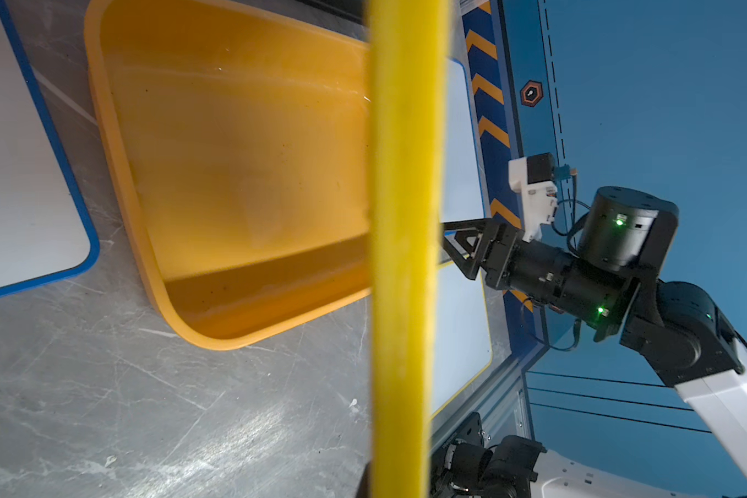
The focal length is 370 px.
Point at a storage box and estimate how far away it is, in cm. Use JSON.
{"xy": [232, 145], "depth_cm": 34.6}
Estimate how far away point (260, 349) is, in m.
0.366
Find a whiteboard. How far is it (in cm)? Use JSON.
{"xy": [463, 171], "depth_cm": 69.0}
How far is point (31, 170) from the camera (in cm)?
24.8
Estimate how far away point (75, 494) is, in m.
0.256
